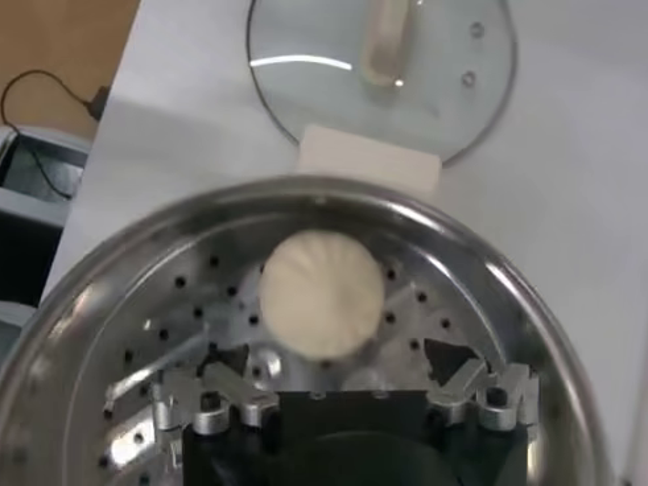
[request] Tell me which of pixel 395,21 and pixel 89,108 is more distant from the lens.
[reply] pixel 89,108
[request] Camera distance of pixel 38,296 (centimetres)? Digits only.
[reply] 87.0
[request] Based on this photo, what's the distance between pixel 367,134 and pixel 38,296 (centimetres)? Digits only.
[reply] 78.9
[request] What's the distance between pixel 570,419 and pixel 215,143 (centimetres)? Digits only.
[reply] 37.8
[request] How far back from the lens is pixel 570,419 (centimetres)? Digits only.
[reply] 21.4
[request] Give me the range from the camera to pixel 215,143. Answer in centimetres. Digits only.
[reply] 44.4
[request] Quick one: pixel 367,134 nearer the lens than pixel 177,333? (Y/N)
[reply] N
